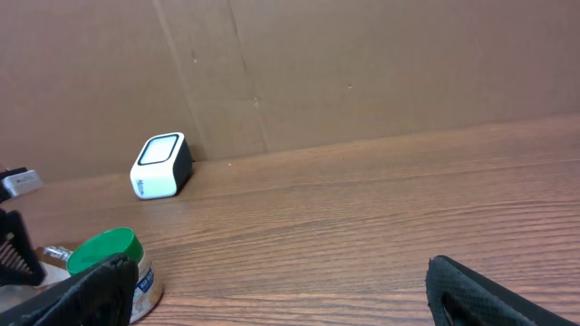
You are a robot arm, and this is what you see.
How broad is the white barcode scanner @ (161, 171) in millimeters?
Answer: 119 millimeters.
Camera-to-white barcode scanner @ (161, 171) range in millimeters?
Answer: 543 millimeters.
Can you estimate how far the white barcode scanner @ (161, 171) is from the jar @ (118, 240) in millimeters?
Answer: 247 millimeters.
